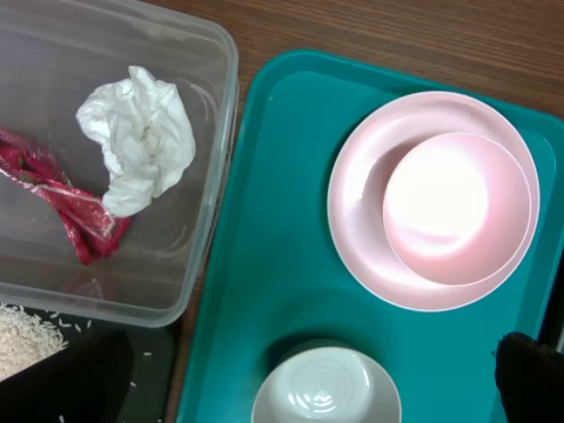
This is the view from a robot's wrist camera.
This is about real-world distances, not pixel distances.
Now find how far the point at 409,223 is from the point at 375,261. 45 mm
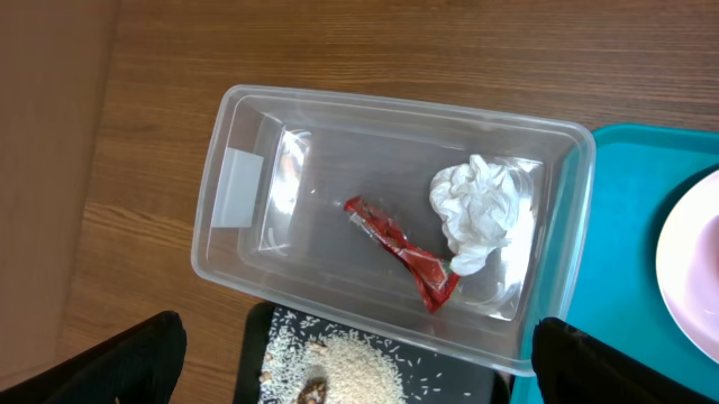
Now find how far the point at 394,211 is from the point at 429,317. 114 mm
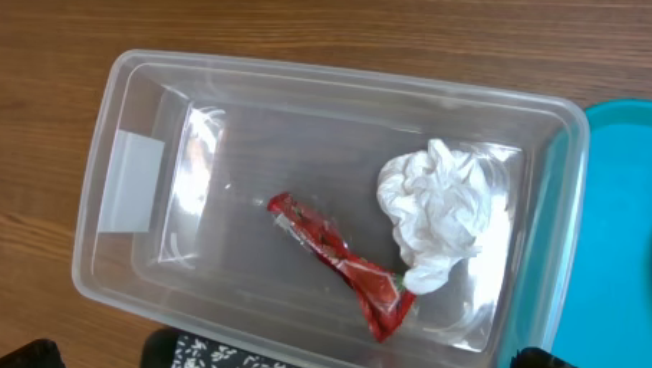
Now find how far the point at 318,124 is from the point at 636,314. 274 mm
